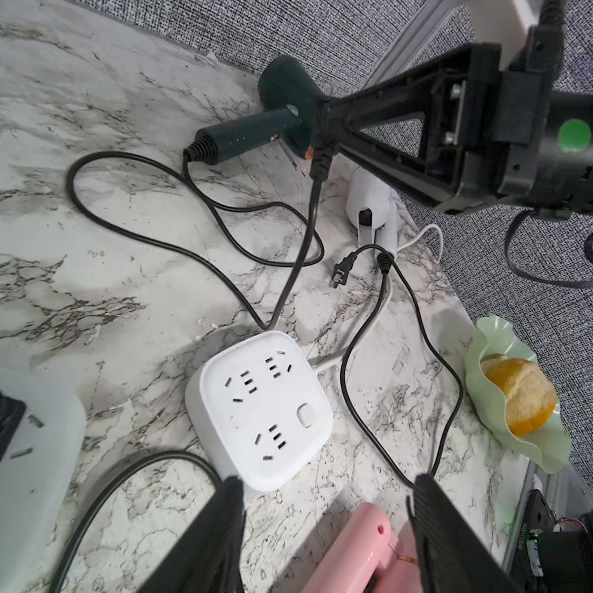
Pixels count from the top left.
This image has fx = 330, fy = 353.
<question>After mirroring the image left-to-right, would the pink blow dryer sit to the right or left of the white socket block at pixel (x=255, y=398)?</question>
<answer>Left.</answer>
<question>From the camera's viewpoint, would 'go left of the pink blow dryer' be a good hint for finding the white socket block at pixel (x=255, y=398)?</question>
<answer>Yes.</answer>
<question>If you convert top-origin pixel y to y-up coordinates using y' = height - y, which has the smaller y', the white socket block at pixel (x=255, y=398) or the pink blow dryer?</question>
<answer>The pink blow dryer.</answer>
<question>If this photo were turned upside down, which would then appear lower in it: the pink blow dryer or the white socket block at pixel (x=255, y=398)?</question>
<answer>The white socket block.</answer>
